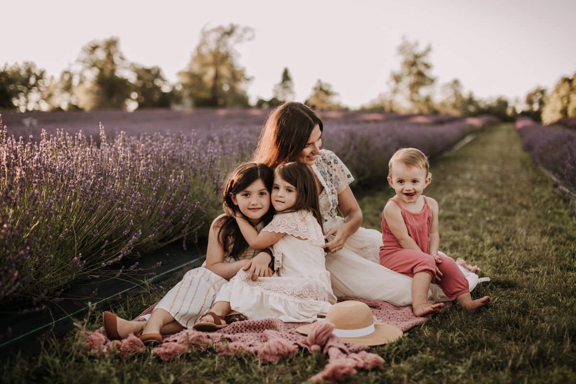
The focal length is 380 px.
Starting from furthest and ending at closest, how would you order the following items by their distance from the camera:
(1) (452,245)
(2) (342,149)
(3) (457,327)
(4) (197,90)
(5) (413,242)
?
(4) (197,90), (2) (342,149), (1) (452,245), (5) (413,242), (3) (457,327)

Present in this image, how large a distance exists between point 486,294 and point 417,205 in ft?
2.31

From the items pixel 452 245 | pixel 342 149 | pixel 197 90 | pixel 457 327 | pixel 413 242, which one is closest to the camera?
pixel 457 327

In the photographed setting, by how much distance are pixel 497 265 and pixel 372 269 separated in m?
1.15

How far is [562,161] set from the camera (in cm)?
547

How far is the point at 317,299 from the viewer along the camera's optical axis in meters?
2.17

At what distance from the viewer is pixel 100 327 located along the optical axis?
6.49ft

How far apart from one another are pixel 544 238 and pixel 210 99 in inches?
1421

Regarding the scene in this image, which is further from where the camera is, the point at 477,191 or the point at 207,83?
the point at 207,83

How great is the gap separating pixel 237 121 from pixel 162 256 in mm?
10154

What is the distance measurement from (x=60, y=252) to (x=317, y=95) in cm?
4934

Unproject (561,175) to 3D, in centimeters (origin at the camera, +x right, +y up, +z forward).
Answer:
(399, 24, 560)

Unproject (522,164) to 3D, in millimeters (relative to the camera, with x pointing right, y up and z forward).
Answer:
(6128, 720, 10023)

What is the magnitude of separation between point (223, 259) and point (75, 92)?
38538 millimetres

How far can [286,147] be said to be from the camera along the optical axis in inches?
98.8

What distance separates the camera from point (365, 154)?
624cm

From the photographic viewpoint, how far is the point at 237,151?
162 inches

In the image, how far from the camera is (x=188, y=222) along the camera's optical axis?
3025mm

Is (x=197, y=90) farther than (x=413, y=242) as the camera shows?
Yes

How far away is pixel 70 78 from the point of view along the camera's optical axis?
34688 mm

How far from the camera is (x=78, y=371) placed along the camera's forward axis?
158 cm

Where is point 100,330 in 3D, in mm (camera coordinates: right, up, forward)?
(-920, -675, 1881)

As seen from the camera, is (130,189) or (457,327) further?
(130,189)
